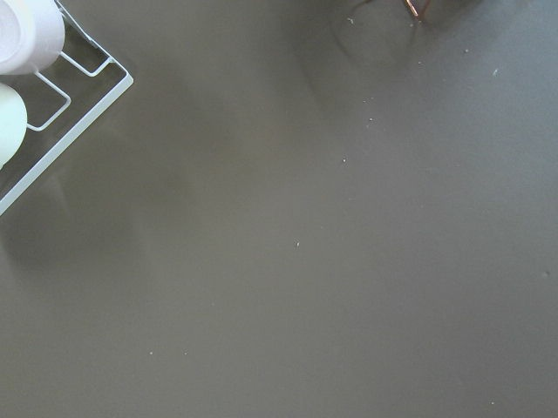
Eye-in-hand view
Input: Now find how far the surface at column 461, row 138 is from the surface at column 224, row 361. [cm] Format: JSON
Output: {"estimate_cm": 30.1}
Input: Now find how far the surface at column 463, row 368 is from the surface at column 195, row 388. [cm] Format: JSON
Output: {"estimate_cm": 23.3}
Input: Now find how far the surface at column 380, row 351 is from the surface at column 45, row 332. [cm] Format: JSON
Output: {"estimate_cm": 29.9}
Input: depth of the surface at column 463, row 368
[cm] Format: JSON
Output: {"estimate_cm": 35.0}
Input: Give me the depth of the surface at column 195, row 388. [cm] Format: JSON
Output: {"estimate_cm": 35.3}
Input: Let me know the depth of the surface at column 461, row 138. [cm] Format: JSON
Output: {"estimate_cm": 38.5}
